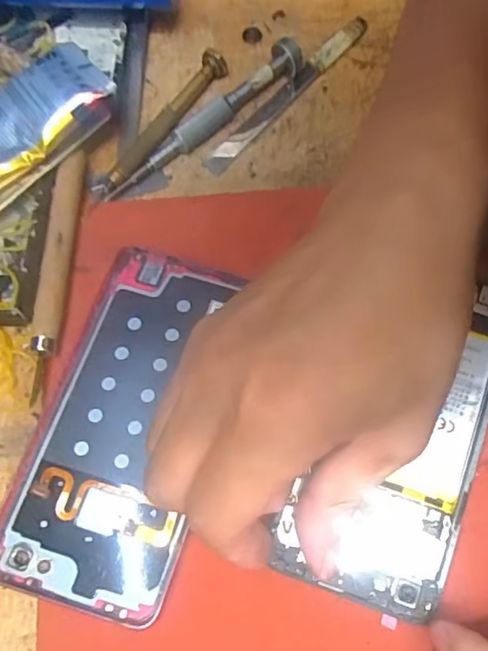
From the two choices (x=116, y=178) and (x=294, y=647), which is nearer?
(x=294, y=647)

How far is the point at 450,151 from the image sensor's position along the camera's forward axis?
19.1 centimetres

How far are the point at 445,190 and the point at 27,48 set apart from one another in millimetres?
249

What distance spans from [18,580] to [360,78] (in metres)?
0.297

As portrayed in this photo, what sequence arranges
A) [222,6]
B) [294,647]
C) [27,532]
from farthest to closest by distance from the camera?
[222,6]
[27,532]
[294,647]

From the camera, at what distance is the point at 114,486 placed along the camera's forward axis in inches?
8.83

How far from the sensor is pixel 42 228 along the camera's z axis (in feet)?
0.885

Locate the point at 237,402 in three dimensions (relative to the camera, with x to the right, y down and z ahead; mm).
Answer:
(-2, 22, 153)

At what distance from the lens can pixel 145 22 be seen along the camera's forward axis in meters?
0.330

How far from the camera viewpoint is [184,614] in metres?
0.203

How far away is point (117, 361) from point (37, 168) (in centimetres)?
10.0

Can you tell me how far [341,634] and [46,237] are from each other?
21.3cm

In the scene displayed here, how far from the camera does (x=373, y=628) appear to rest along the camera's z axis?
0.198 m

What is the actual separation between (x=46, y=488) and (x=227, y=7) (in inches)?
10.92

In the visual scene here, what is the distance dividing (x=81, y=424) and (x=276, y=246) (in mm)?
121

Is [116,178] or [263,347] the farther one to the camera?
[116,178]

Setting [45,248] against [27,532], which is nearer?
[27,532]

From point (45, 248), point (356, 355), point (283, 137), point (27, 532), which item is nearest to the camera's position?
point (356, 355)

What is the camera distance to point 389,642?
19.5cm

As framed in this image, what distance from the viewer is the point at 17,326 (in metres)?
0.264

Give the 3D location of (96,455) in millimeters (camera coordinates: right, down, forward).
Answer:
(-62, 56, 233)

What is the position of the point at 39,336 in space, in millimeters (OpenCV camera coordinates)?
(-87, 7, 245)

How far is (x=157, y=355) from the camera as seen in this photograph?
0.250m
